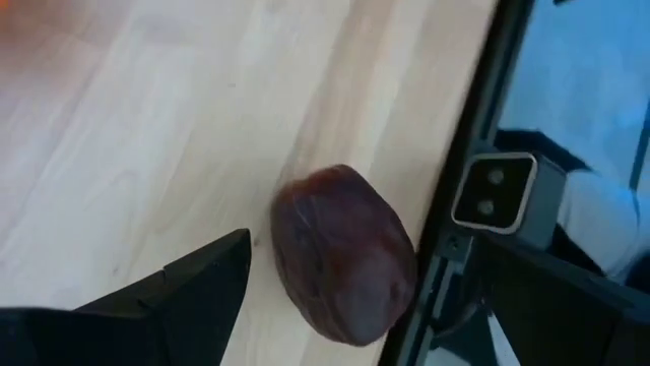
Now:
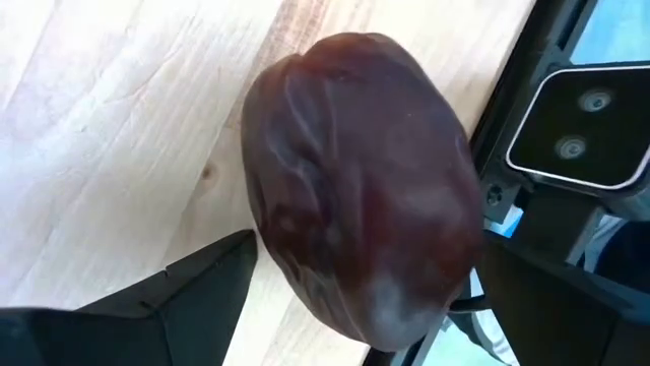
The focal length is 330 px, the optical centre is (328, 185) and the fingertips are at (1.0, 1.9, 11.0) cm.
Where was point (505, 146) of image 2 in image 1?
[451, 209]
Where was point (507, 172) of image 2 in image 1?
[455, 226]
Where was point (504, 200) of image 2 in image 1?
[460, 246]
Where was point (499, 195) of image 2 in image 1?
[455, 243]
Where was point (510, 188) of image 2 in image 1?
[464, 238]
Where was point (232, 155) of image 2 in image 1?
[267, 236]
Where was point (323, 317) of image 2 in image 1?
[320, 328]
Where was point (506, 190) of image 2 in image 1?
[460, 239]
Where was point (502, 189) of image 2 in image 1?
[457, 239]
